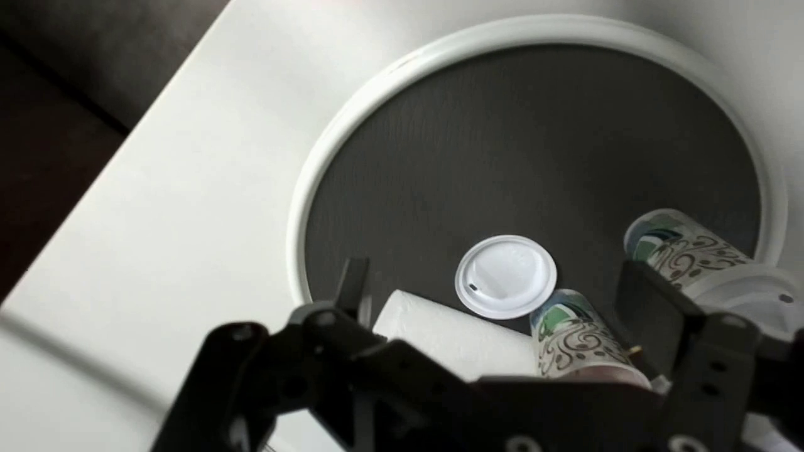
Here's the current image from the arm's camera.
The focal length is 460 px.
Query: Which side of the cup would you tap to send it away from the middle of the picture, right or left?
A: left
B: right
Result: A
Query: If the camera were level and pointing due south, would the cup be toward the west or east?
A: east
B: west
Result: B
